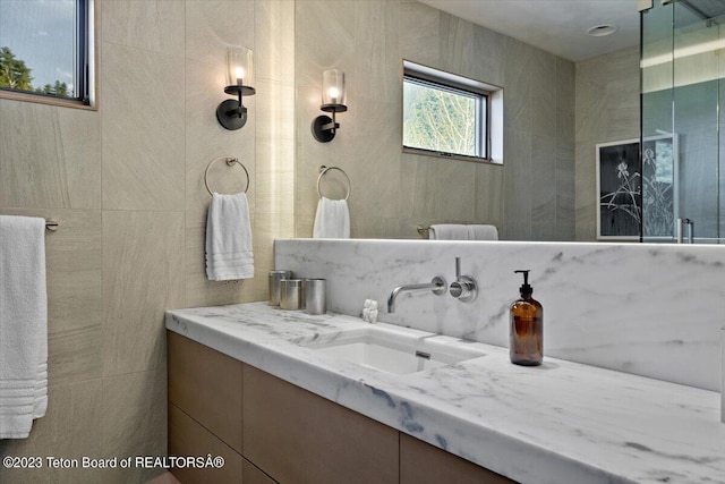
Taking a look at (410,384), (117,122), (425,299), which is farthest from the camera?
(117,122)

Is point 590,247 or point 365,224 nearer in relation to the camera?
point 590,247

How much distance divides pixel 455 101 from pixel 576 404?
84 centimetres

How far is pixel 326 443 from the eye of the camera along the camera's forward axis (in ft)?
3.41

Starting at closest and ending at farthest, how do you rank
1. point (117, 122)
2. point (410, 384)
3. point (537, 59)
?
point (410, 384), point (537, 59), point (117, 122)

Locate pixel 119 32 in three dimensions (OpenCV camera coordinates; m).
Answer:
(-0.86, -0.74, 1.78)

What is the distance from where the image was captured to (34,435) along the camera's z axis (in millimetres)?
1620

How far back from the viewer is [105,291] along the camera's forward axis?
176cm

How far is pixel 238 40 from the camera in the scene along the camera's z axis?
207 centimetres

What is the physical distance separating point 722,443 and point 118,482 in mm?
1862

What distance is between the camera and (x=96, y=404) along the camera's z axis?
175cm

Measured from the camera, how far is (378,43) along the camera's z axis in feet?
5.78

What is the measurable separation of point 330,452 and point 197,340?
0.79 metres

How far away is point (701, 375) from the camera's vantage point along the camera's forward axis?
940 millimetres

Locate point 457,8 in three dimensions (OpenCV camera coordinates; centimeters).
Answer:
(25, -62, 134)

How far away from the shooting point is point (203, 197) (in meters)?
1.98

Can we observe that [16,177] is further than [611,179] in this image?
Yes

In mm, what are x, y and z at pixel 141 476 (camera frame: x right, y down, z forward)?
(-820, 868, 1854)

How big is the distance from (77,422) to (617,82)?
1.88 meters

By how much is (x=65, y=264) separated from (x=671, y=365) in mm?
1751

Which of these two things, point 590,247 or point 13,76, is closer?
point 590,247

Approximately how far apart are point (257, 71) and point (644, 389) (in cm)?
182

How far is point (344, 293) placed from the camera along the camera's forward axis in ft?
5.95
